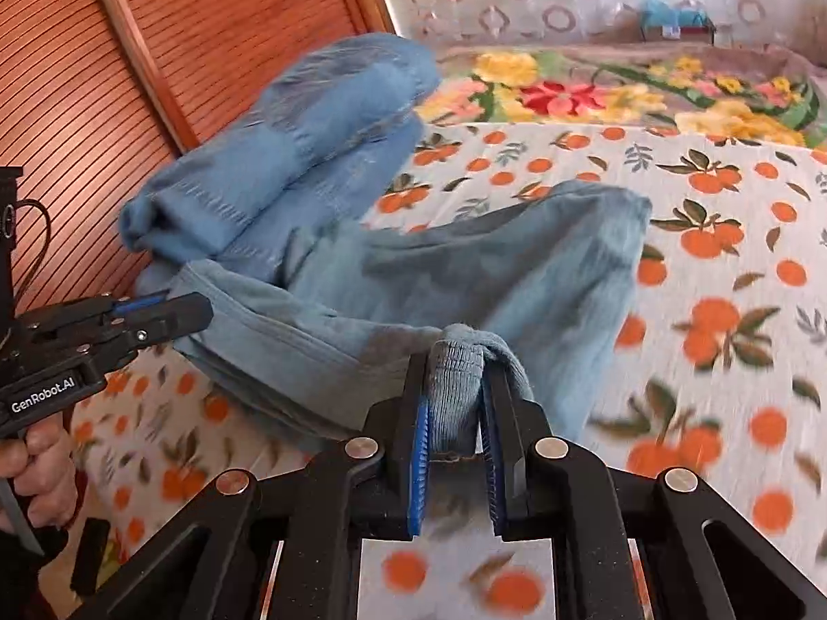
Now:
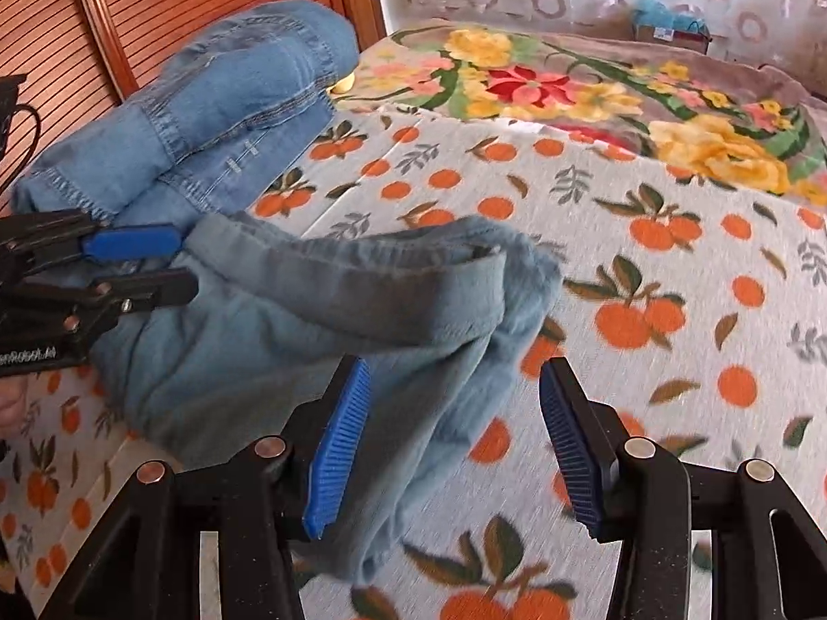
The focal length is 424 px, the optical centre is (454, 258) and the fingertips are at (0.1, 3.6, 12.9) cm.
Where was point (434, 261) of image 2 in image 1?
[563, 209]
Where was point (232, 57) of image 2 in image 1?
[343, 81]
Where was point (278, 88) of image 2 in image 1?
[385, 105]
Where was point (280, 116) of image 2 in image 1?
[387, 130]
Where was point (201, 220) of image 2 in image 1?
[333, 221]
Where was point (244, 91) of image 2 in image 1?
[360, 107]
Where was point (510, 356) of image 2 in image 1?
[629, 267]
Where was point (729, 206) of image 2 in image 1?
[757, 156]
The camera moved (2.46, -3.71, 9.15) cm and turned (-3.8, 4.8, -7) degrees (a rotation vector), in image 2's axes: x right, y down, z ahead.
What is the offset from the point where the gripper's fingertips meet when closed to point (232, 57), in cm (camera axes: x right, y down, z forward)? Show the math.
In image 1: (343, 81)
Lens distortion: too large to triangulate
Estimated depth ≈ 23.3 cm
Right of the camera ≈ -14.9 cm
Down from the camera ≈ -13.5 cm
Offset = (right, down, depth) - fingertips = (-14.9, -13.5, 23.3) - (0.1, 3.6, 12.9) = (-15.0, -17.1, 10.4) cm
Would closing now pinch that exact spot? no
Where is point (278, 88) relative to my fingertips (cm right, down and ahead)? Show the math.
In image 1: (385, 105)
Lens distortion: too large to triangulate
Estimated depth ≈ 25.8 cm
Right of the camera ≈ -12.2 cm
Down from the camera ≈ -11.8 cm
Offset = (right, down, depth) - fingertips = (-12.2, -11.8, 25.8) - (0.1, 3.6, 12.9) = (-12.3, -15.4, 12.9) cm
Would closing now pinch that exact spot? no
